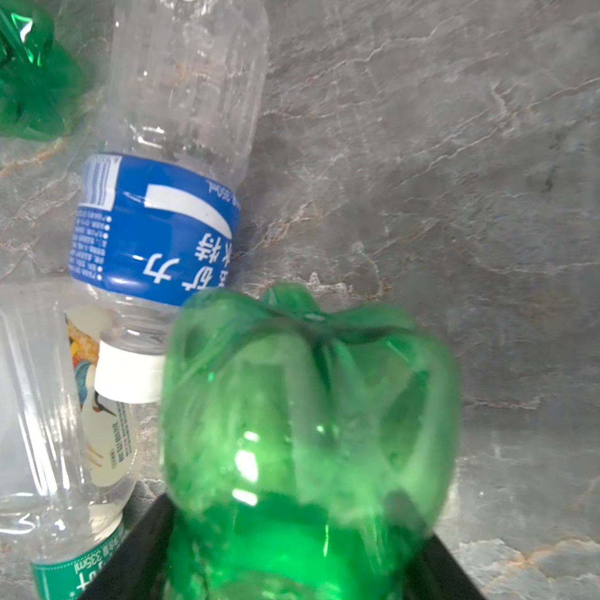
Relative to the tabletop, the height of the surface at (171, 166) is 2.3 inches.
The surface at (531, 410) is 0.0 inches above the tabletop.
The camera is 7.0 inches above the tabletop.
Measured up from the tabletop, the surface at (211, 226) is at 1.9 inches.
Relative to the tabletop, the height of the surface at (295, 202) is 0.0 inches.
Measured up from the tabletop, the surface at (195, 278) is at 1.9 inches.
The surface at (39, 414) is 2.3 inches above the tabletop.
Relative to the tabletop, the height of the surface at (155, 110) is 2.4 inches.
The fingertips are 3.4 inches off the tabletop.
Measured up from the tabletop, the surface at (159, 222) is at 2.4 inches.
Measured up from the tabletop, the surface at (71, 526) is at 1.8 inches.
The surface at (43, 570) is 1.8 inches above the tabletop.
